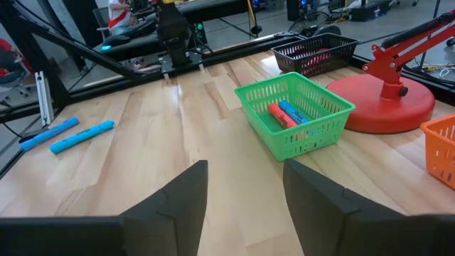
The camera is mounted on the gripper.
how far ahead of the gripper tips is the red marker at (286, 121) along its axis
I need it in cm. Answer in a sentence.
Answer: Looking down the gripper's axis, the fingertips are behind the red marker at (286, 121) by 22.9 cm.
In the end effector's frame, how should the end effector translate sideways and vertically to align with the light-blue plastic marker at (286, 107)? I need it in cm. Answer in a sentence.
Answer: Aligning the claw with the light-blue plastic marker at (286, 107) in the end effector's frame takes 9.0 cm right and 4.2 cm down.
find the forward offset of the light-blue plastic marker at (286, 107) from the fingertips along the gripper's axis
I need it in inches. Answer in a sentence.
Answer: The remaining forward travel before the fingers are even with the light-blue plastic marker at (286, 107) is 10.7 in.
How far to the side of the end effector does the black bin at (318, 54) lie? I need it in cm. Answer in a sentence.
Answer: Taken left-right from the claw, the black bin at (318, 54) is located 18.2 cm right.
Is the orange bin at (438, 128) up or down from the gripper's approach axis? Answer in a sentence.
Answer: To aim directly at the orange bin at (438, 128), the end effector must shift, in its own frame, down.
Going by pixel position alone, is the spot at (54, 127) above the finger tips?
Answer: Yes.
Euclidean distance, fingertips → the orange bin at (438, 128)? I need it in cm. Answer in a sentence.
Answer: The Euclidean distance from the gripper fingertips to the orange bin at (438, 128) is 23.8 cm.
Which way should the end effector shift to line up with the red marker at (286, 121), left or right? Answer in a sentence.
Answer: In the photo, the red marker at (286, 121) is found to the right of the gripper.
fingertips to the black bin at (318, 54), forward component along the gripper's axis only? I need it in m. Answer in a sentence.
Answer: Counting only the direction the gripper points, the black bin at (318, 54) is ahead of the jaw tips by 0.407 m.
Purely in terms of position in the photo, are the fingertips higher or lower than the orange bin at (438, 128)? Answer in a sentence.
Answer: In the photo, the fingertips appear lower than the orange bin at (438, 128).
